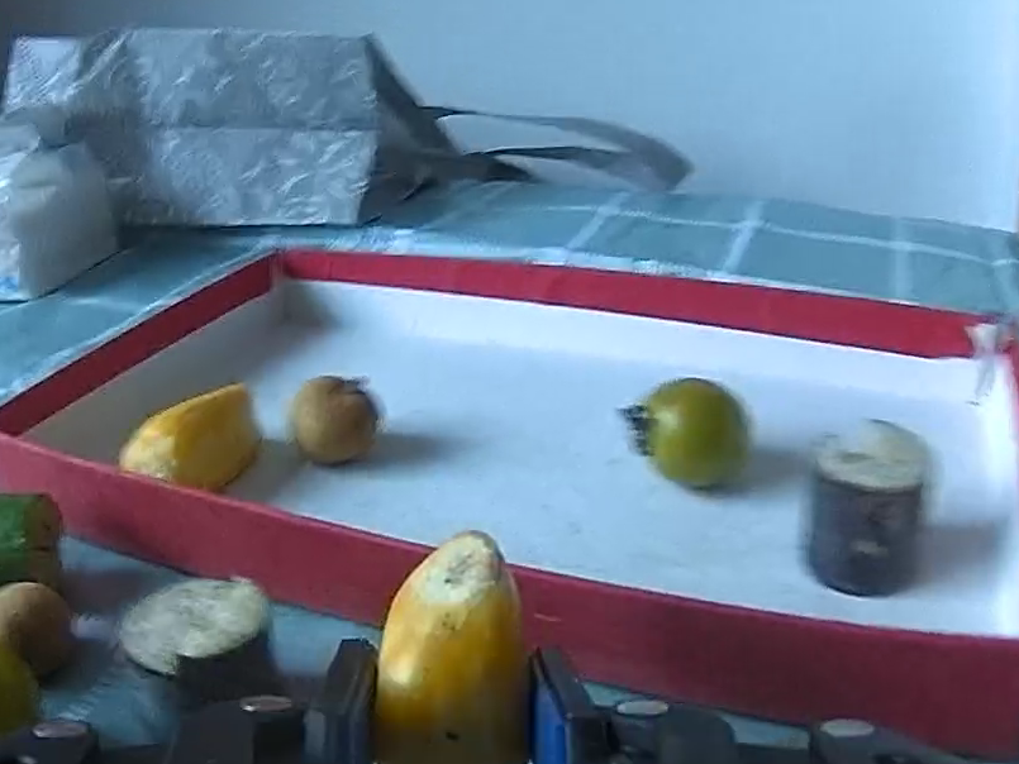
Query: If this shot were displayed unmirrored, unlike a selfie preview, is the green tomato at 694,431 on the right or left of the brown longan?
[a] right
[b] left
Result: a
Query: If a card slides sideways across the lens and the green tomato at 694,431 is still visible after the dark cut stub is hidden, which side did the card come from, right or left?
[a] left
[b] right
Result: b
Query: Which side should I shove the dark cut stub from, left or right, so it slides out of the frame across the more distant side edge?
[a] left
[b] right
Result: b
